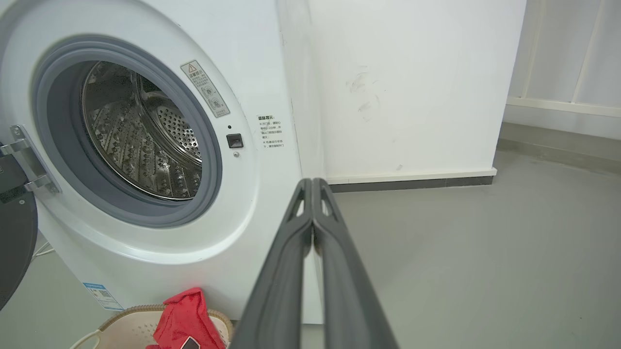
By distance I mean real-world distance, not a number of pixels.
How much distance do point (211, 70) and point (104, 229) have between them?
1.454 ft

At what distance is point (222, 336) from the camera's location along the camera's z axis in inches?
19.07

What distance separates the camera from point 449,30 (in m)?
0.770

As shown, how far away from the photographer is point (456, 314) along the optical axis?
553 mm

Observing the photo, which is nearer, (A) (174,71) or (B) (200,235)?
(A) (174,71)

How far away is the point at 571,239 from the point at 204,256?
3.386ft

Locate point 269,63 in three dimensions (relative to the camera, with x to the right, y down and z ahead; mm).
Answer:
(-49, -136, 296)

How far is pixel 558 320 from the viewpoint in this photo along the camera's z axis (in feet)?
1.620

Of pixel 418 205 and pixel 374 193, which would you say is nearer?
pixel 418 205

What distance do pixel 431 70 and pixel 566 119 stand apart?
97.4 centimetres

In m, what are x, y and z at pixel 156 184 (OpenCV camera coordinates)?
(-0.456, 0.036, 0.706)

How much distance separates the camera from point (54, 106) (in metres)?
0.395

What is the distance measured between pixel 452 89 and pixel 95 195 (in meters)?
1.073

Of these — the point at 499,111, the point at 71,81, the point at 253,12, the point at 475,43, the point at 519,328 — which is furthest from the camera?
the point at 499,111

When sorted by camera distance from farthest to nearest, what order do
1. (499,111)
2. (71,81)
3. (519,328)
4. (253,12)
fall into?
1. (499,111)
2. (519,328)
3. (71,81)
4. (253,12)

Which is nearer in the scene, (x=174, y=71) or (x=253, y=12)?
(x=253, y=12)

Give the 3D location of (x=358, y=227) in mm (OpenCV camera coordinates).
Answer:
(183, 202, 879)

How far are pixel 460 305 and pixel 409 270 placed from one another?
0.475ft

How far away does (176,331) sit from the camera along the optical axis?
47.3cm

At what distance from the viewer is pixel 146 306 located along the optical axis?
0.503 metres

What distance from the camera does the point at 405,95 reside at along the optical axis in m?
0.878

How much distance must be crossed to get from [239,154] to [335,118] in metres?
0.641

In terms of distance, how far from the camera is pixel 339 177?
1.066 m
